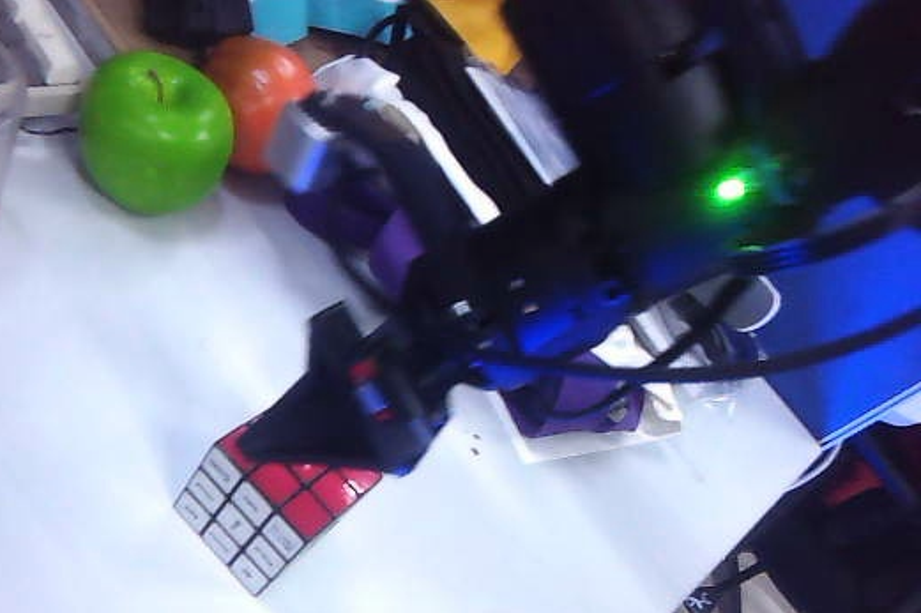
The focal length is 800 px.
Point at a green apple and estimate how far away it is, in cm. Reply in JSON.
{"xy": [156, 121], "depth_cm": 40.6}
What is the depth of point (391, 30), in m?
0.57
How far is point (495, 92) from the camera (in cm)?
58.9
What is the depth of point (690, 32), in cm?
22.3
